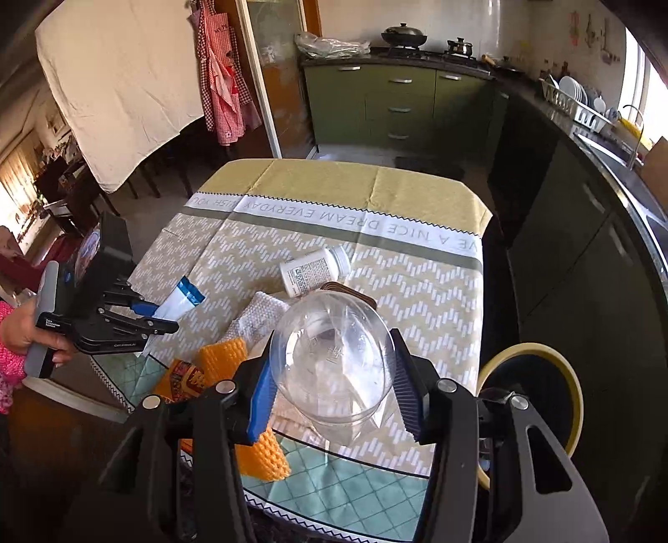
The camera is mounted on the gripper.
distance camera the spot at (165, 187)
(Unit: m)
2.038m
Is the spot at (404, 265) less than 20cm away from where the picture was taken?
No
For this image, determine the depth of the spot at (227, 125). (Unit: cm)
113.2cm
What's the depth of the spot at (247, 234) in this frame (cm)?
41.5cm
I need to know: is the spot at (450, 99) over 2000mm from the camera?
No
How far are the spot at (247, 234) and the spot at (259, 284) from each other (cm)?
11.1cm
